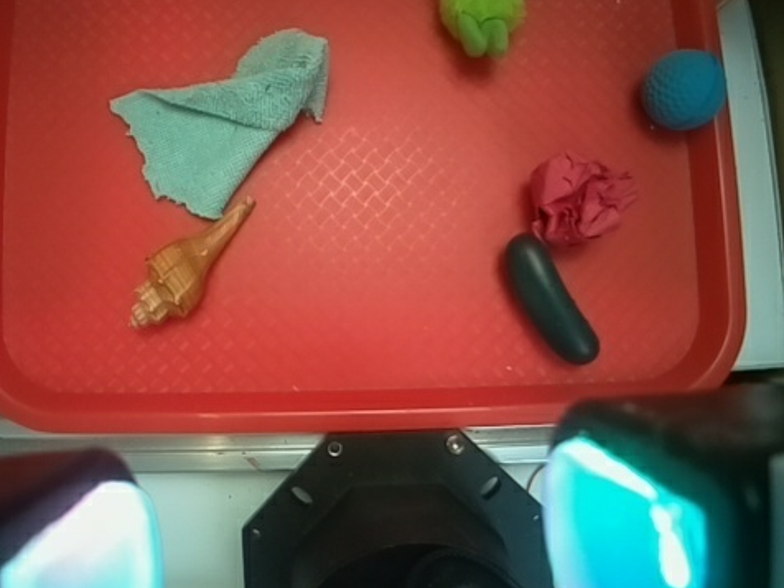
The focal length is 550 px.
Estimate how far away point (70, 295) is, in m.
0.28
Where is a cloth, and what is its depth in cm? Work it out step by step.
Position in the image: (219, 122)
Edge pixels: (143, 167), (325, 93)
Span in the image = sqrt((325 - 143)^2 + (167 - 93)^2) = 196 px
Real span: about 10.2 cm
Distance = focal length * real span / span in the image = 550 * 10.2 / 196 = 28.6 cm
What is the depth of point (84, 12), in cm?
28.7
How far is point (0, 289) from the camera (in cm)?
27.6
